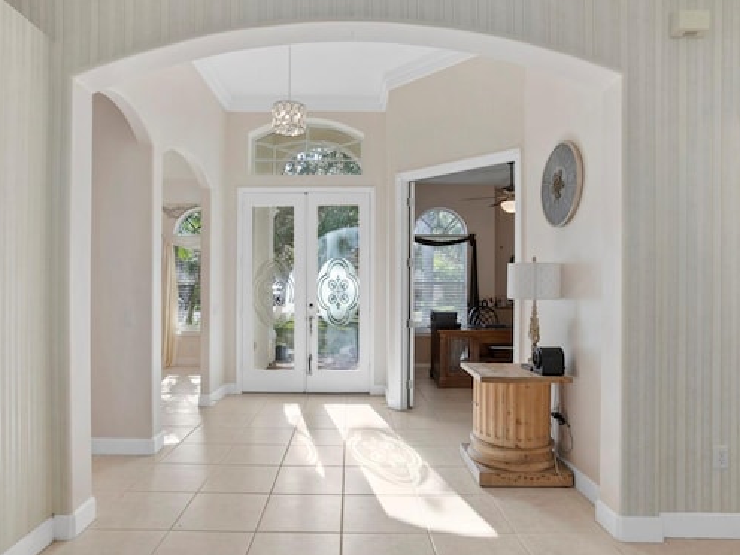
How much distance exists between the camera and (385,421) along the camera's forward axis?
5132 mm

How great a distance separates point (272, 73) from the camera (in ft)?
18.4

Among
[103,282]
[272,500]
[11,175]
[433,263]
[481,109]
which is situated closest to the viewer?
[11,175]

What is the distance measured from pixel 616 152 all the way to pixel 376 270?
143 inches

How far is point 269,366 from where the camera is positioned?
251 inches

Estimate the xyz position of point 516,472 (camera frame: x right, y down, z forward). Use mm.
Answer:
(981, 1302, 3524)

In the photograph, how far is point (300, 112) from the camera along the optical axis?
5091 mm

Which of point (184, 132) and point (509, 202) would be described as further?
point (509, 202)

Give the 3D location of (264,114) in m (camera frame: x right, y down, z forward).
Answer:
(-1.27, -1.96, 6.39)

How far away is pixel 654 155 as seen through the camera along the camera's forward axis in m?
2.83

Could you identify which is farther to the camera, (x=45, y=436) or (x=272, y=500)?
(x=272, y=500)

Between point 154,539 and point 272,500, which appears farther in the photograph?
point 272,500

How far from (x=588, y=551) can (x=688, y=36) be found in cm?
272

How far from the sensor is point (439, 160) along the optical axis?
5375 millimetres

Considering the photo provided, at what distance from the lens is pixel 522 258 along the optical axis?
177 inches

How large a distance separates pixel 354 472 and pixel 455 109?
3511mm

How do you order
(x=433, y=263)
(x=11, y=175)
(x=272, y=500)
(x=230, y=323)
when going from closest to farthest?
(x=11, y=175), (x=272, y=500), (x=230, y=323), (x=433, y=263)

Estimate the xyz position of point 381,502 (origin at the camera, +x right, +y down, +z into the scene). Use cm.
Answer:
(7, 137, 320)

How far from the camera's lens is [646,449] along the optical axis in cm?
278

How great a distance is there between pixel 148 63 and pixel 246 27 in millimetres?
613

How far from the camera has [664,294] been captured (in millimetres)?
2808

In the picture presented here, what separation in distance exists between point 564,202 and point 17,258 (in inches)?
129

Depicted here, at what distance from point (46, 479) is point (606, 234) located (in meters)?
3.24
